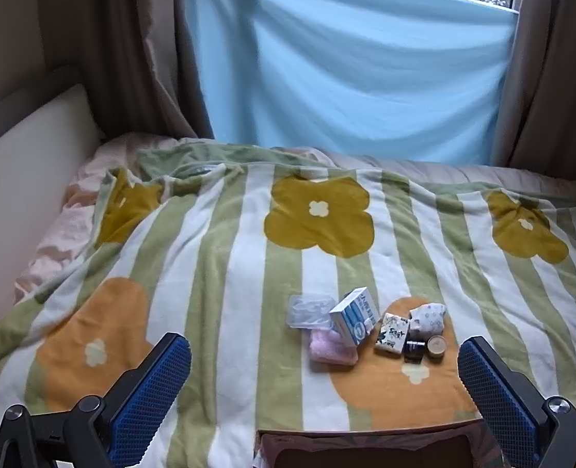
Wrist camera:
Could you estimate how far the point at (302, 126) is from the camera? Round it. Reply in plain English.

I'd say 109 cm.

Nearer to camera: the point at (204, 304), or the point at (380, 125)? Reply in plain English.

The point at (204, 304) sits closer.

Please report the distance between the lens and the point at (332, 178). Round it. Reply in plain English.

80 cm.

How far is the point at (220, 438) from me, looking through this camera? Round it. Reply in plain English.

40 cm.

Which sits in front relative to the camera, the point at (530, 249) or the point at (331, 117)? Reply in plain English.

The point at (530, 249) is closer.

